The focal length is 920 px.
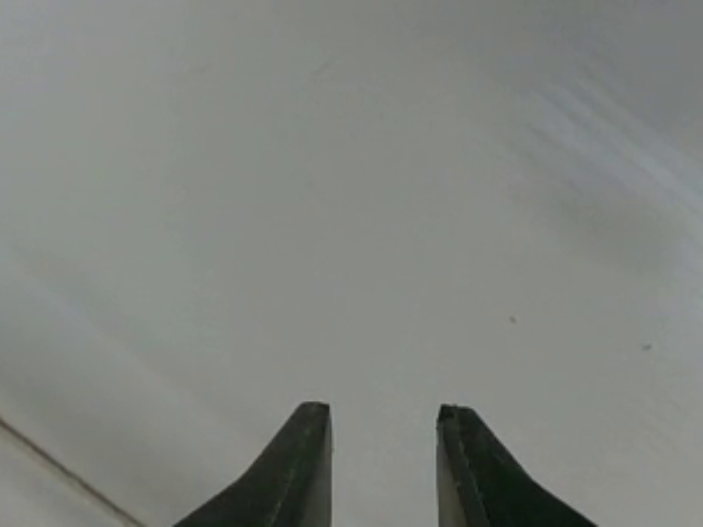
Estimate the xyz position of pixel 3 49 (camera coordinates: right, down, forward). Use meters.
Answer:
(-0.117, -0.072, 0.316)

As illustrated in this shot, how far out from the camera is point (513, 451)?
307 mm

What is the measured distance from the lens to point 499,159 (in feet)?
0.835

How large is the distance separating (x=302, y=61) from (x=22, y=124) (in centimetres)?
12.2

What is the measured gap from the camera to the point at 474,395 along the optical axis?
30.2cm

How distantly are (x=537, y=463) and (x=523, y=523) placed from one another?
0.222 m

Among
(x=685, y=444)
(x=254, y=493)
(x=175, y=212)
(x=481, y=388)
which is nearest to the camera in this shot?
(x=254, y=493)

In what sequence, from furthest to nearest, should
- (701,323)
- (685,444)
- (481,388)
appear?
(481,388)
(685,444)
(701,323)

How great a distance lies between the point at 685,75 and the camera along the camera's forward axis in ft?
0.723

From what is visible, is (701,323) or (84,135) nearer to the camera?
(701,323)

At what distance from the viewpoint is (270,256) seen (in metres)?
0.311

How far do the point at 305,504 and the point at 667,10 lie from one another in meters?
0.156

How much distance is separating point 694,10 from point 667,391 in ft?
0.373

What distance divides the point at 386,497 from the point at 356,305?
88 millimetres

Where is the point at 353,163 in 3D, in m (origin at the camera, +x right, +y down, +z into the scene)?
(0.001, -0.030, 0.276)

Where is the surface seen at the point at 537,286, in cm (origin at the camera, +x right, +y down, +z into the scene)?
(5.5, 0.7, 27.0)

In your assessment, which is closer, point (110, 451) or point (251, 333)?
point (251, 333)

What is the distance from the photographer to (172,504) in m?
0.414

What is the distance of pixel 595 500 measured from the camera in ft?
0.992

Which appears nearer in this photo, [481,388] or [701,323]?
[701,323]

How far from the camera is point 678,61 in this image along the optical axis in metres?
0.220

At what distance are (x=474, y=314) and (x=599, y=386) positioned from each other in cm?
4.5

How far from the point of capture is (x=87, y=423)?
0.411 metres
